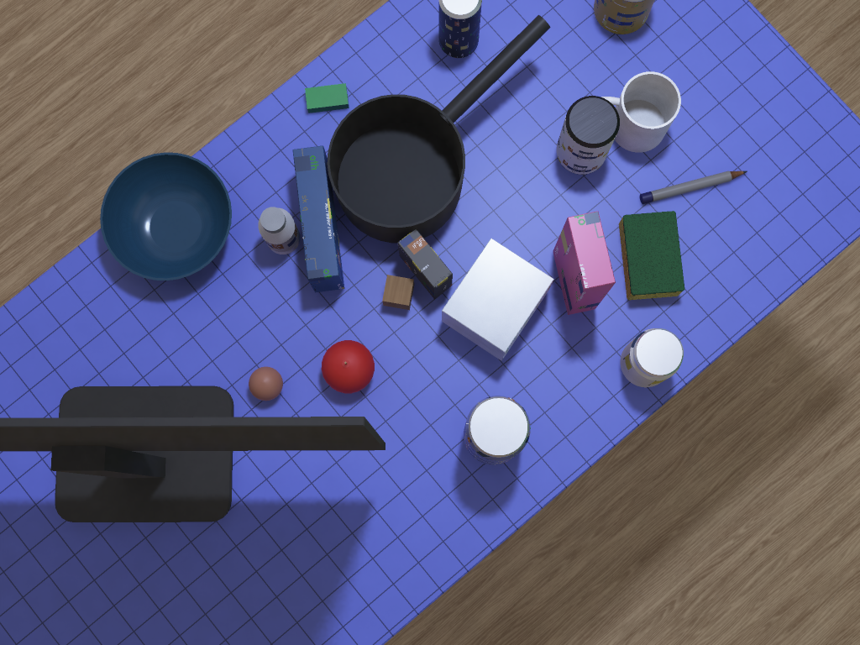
(1) Q: distance between point column 365, row 291 and the bottle located at column 279, row 230 (metres)? Leave out the unit.
Solution: 0.15
(2) How far off is the mug located at column 646, row 108 from whoever took this picture (metres)? Leave out the unit.
Solution: 1.55
(3) How far is the marker located at column 689, row 186 from me, looking through this camera (metres)? Leave out the unit.
Solution: 1.52
(4) What's the as-the-crow-flies distance from the box located at column 496, row 299 to the mug located at column 646, row 108 (metres)? Leave out the unit.
Solution: 0.35
(5) Depth to point column 365, row 291, please. (Unit: metres) Leave out the unit.
Solution: 1.52
